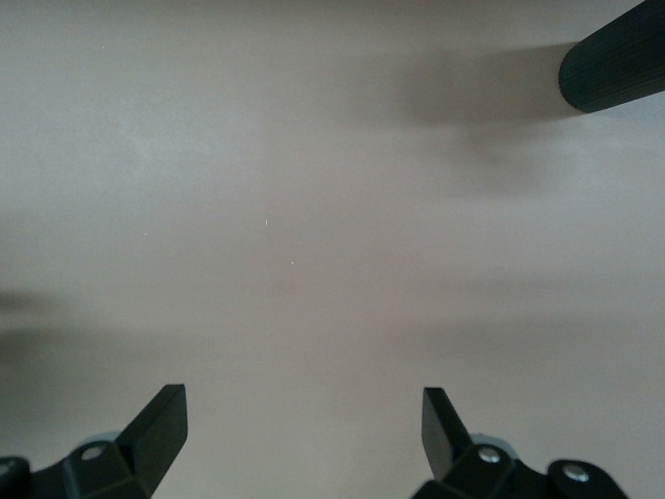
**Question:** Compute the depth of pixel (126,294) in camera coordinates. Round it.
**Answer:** 59 centimeters

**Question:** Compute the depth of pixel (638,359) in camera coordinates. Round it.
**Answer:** 60 centimeters

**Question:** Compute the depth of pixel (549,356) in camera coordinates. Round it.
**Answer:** 60 centimeters

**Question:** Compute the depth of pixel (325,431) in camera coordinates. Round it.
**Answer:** 62 centimeters

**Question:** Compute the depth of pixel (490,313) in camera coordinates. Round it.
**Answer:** 59 centimeters

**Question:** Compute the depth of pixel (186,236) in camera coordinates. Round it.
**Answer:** 57 centimeters

